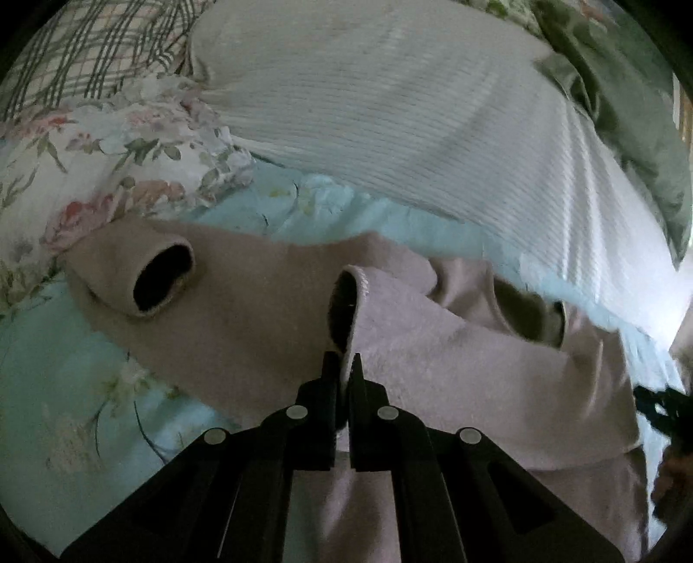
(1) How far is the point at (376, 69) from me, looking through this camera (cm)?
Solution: around 27.1 cm
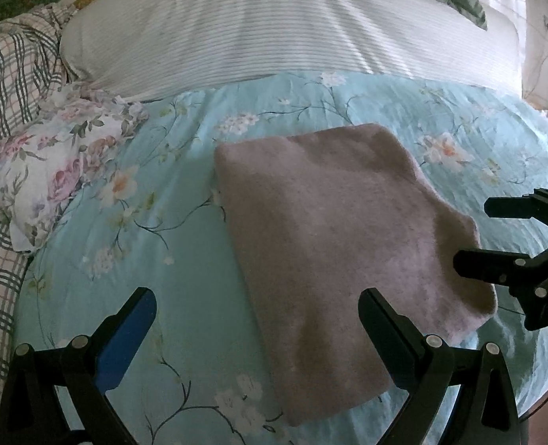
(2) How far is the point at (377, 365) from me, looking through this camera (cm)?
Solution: around 15.5 cm
